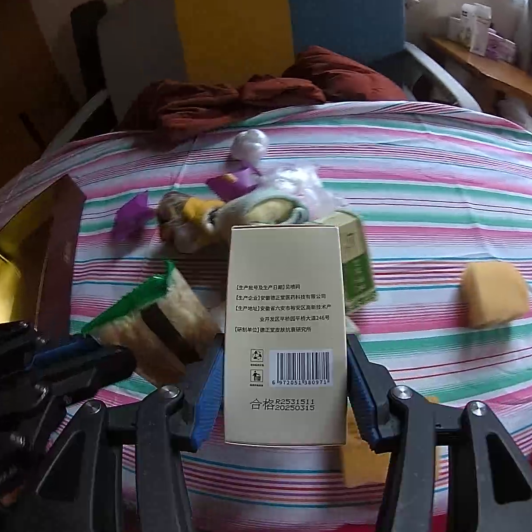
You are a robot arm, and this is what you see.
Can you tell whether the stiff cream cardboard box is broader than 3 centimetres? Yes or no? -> yes
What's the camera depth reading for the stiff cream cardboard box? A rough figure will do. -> 10 centimetres
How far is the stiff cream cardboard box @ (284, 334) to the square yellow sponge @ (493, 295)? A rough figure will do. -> 19 centimetres
